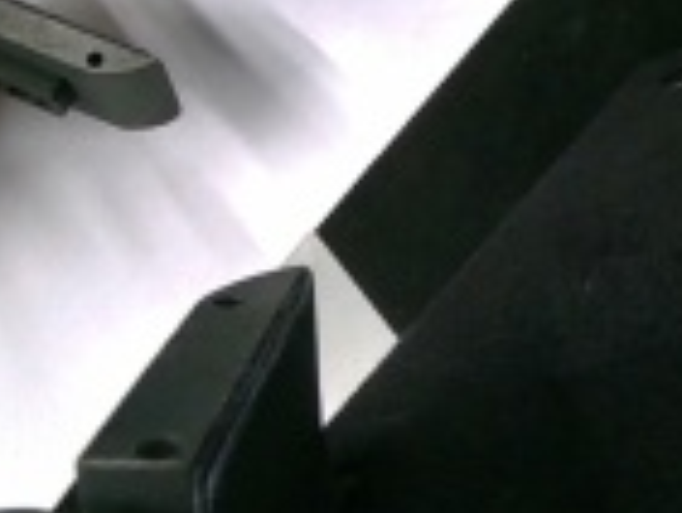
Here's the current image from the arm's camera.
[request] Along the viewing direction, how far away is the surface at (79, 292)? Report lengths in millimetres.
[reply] Somewhere near 272mm.
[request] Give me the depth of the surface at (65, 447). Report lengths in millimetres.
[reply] Estimated at 251mm.
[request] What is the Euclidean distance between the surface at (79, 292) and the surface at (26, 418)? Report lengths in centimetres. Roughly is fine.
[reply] Roughly 3cm in a straight line.
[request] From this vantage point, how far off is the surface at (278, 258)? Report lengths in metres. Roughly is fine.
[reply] Depth: 0.23m.
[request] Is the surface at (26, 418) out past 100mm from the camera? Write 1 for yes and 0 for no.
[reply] 1
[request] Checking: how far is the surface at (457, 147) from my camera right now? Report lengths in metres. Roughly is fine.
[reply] About 0.20m from the camera.
